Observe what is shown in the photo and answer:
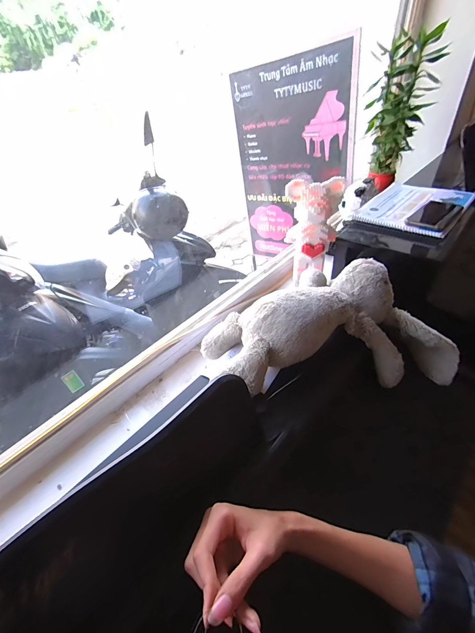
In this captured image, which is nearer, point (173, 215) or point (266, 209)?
point (173, 215)

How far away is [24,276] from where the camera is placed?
103.4 centimetres

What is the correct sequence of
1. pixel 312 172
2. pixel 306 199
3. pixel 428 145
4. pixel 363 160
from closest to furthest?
1. pixel 306 199
2. pixel 428 145
3. pixel 363 160
4. pixel 312 172

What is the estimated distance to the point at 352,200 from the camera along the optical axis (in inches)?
39.65

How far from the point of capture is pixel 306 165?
181.2cm

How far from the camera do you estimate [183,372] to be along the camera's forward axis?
741 mm

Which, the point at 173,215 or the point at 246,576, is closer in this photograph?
the point at 246,576

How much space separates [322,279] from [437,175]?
1.082 meters

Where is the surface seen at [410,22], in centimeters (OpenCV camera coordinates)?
(63.4, -107.8, 116.4)

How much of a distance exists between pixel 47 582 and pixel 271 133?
6.917 ft

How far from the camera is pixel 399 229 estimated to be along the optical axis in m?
0.719

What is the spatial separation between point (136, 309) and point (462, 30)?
1698 mm

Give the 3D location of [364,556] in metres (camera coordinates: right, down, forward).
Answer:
(0.140, 0.267, 0.336)

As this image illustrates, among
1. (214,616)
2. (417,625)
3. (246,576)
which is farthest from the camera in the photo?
(417,625)

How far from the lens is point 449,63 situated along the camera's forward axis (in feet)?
3.729

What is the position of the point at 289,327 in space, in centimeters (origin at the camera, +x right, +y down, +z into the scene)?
(7.9, 1.6, 46.4)

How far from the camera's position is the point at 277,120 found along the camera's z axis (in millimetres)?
1787

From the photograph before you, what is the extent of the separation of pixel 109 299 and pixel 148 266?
29.0cm

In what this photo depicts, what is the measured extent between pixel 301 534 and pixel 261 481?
0.100 m

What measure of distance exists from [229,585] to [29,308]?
1099 mm

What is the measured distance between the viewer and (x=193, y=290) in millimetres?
1557

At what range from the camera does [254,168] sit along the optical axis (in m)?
2.039

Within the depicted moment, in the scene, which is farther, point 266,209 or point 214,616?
point 266,209
